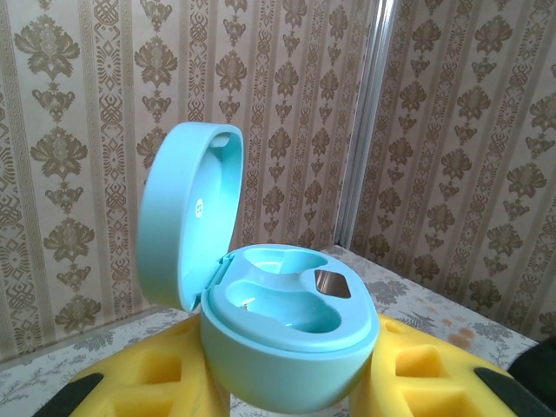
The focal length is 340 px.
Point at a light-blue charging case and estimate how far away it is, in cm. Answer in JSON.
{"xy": [314, 347], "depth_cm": 5.8}
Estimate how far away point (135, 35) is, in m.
0.492
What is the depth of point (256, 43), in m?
0.634
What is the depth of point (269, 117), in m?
0.713
